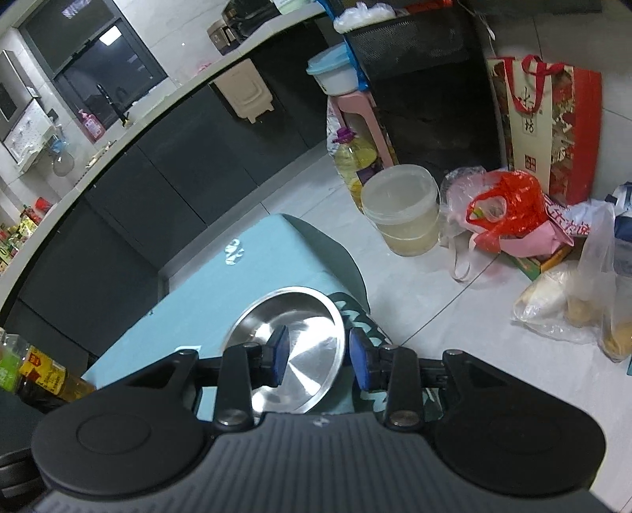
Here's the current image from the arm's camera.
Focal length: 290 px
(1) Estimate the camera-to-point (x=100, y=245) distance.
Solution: 1.031 metres
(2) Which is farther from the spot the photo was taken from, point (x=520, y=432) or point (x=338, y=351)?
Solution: point (x=338, y=351)
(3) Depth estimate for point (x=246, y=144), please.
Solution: 1.313 metres
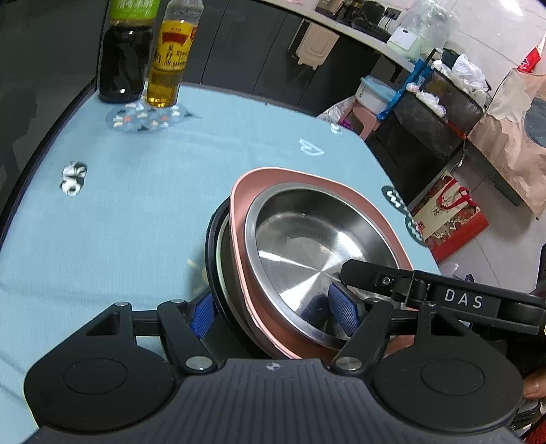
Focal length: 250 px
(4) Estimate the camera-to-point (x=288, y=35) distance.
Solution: 1.153 metres
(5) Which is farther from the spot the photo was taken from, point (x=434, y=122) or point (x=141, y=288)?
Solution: point (x=434, y=122)
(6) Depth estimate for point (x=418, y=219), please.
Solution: 1.017 metres
